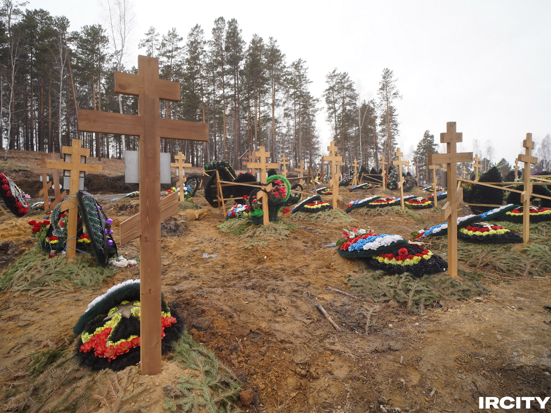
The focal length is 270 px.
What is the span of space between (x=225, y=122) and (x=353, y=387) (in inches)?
882

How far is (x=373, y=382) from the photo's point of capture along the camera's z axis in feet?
7.90

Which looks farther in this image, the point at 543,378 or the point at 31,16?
the point at 31,16

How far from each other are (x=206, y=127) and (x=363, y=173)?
76.5ft

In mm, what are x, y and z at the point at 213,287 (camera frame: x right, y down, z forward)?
(-1009, 1328, 4453)

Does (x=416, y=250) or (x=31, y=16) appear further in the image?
(x=31, y=16)

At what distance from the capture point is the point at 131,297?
3.02m

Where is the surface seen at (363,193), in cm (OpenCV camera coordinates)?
(614, -87, 1872)

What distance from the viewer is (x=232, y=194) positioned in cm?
1256

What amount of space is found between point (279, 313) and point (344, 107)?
28181 millimetres

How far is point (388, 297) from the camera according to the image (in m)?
4.09

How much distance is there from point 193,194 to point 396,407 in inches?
633

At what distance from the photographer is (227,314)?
3450 millimetres

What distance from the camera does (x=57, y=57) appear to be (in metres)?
20.1

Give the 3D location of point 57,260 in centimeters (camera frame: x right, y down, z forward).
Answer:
(-408, 101, 519)

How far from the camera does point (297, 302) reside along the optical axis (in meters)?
3.95

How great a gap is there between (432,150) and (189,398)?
40.2 meters

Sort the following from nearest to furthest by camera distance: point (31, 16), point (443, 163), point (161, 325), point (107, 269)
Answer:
point (161, 325) → point (443, 163) → point (107, 269) → point (31, 16)

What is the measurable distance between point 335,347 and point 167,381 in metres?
1.69

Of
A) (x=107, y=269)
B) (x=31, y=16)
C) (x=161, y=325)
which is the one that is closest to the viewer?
(x=161, y=325)

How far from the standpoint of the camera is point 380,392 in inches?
90.3

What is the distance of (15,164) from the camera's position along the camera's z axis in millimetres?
18402

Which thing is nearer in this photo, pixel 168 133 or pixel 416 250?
pixel 168 133
